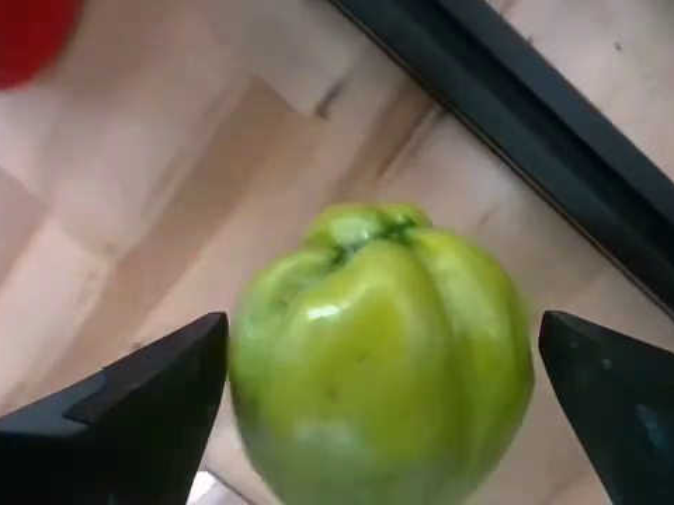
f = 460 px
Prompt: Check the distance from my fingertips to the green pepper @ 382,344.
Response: Straight-line range from the fingertips to the green pepper @ 382,344: 2.5 cm.

